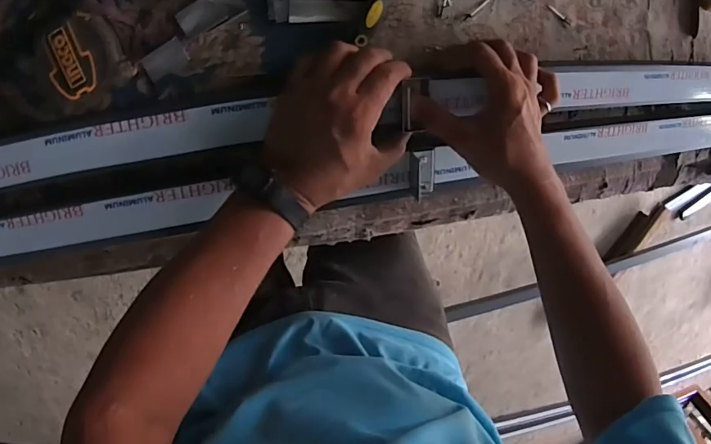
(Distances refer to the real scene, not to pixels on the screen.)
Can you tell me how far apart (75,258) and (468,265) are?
136.6 cm

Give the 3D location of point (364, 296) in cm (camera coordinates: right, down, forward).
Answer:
(0.9, 8.0, 53.9)

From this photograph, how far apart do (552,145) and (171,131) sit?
0.38m

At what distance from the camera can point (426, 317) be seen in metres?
0.56

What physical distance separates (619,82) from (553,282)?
0.27 metres

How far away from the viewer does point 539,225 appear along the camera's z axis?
1.302 ft

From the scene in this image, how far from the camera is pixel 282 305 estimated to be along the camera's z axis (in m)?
0.51

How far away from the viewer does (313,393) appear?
1.261 feet

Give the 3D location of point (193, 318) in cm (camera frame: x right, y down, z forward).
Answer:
(-11.5, 6.8, 33.8)

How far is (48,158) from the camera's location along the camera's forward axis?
1.239ft

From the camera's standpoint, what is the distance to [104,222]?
408 millimetres

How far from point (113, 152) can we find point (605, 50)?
20.34 inches

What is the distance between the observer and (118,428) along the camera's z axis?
11.17 inches

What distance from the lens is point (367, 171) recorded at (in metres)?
0.42

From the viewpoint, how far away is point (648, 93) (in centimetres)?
51.0

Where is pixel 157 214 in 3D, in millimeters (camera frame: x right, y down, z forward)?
(-174, -5, 417)
